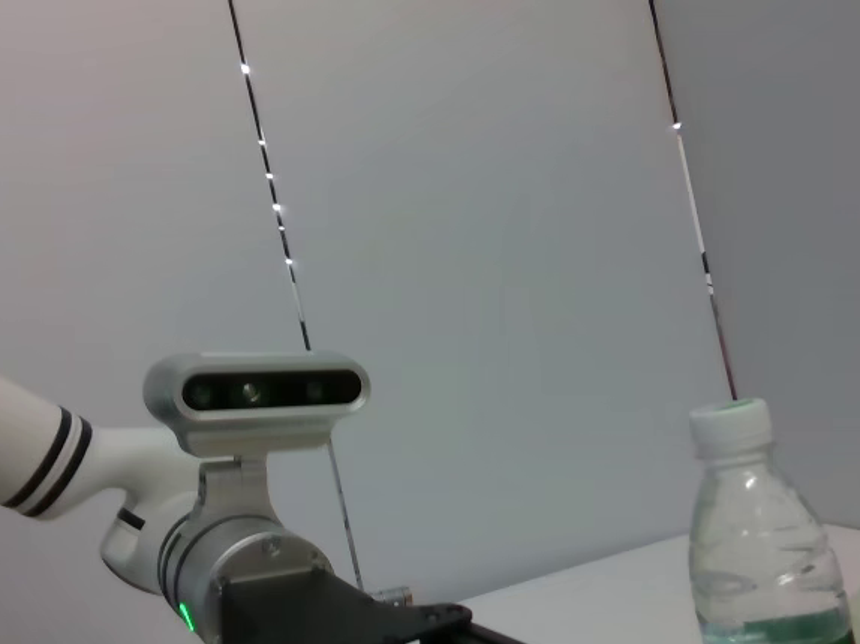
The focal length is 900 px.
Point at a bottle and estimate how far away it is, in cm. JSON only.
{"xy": [764, 568], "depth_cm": 36.1}
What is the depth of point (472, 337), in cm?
87.7
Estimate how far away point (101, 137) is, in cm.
80.6
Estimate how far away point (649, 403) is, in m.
0.915
